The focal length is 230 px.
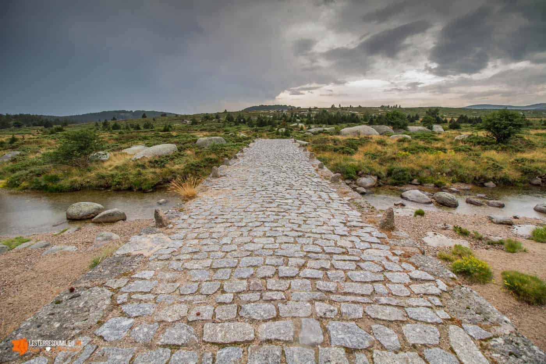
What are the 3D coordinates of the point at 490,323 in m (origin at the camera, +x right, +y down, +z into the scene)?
(2.32, 1.51, 2.47)

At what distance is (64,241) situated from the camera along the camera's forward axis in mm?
5633

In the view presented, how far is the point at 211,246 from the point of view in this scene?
404cm

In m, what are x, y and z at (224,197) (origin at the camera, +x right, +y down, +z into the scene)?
(-1.48, 0.47, 7.08)

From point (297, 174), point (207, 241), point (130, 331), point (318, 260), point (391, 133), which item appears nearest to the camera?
point (130, 331)

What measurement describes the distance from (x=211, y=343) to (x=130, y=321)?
96 centimetres

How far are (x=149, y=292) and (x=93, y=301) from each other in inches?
24.2

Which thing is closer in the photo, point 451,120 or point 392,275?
point 392,275

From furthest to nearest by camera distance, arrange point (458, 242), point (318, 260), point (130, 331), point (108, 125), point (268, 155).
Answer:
point (108, 125) → point (268, 155) → point (458, 242) → point (318, 260) → point (130, 331)

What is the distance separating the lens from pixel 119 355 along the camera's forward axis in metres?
2.07

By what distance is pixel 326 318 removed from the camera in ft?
8.11

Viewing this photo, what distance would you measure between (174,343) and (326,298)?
5.52 ft

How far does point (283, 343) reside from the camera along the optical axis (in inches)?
85.4

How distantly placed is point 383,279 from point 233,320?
6.81 ft

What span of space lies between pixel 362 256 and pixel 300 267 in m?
1.13

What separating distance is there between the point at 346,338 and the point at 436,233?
15.2 ft

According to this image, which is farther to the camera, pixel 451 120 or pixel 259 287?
pixel 451 120

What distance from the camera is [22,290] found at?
3.31 meters

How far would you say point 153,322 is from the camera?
244 cm

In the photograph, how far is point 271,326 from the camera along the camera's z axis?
7.76 feet

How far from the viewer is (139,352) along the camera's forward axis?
2.10m

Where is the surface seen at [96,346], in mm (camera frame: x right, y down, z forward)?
(-1646, 1538, 2156)
